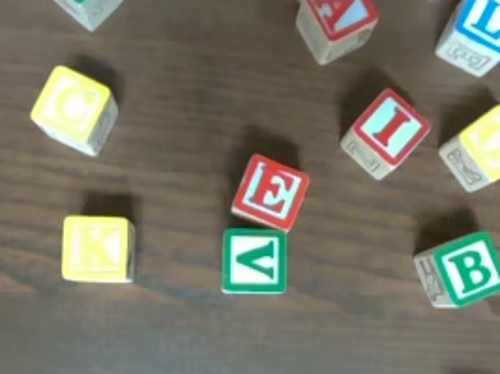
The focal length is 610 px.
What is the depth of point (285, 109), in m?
0.327
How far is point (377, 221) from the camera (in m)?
0.326
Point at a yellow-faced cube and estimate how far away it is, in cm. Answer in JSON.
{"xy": [493, 146], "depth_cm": 30.0}
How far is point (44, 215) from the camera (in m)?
0.318
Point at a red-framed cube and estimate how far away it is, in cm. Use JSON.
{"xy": [272, 187], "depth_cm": 29.4}
